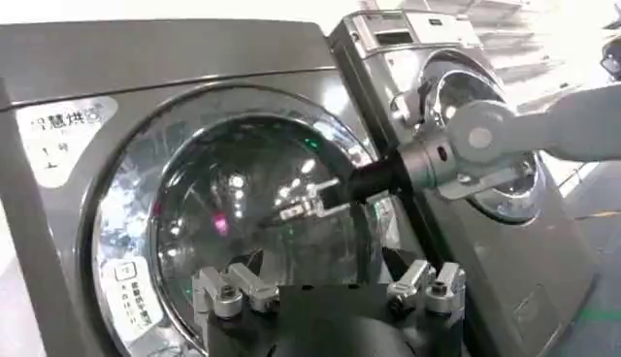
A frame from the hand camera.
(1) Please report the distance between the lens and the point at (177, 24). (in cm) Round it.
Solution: Roughly 59 cm
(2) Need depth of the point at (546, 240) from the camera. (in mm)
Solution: Roughly 1004 mm
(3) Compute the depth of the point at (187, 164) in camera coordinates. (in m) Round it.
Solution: Roughly 0.53 m
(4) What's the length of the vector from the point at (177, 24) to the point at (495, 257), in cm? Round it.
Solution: Roughly 92 cm
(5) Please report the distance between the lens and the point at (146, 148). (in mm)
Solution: Roughly 497 mm
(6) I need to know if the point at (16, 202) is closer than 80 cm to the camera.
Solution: Yes
